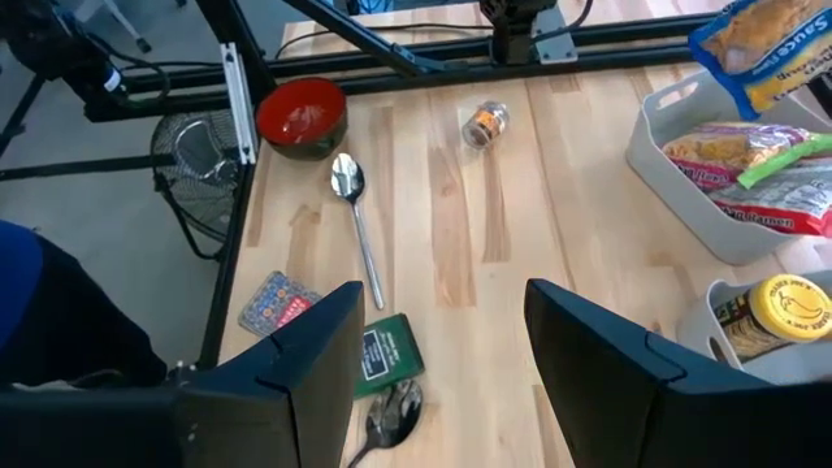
If the image is read out row by row starting from the top, is the ramen packet at column 761, row 47 reached before the yellow printed lid?
1: yes
2: no
1: yes
If the robot must leave behind whichever item appears nearer the top of the photo, which of the yellow printed lid or the ramen packet at column 761, row 47 does it take?
1: the ramen packet
2: the yellow printed lid
2: the yellow printed lid
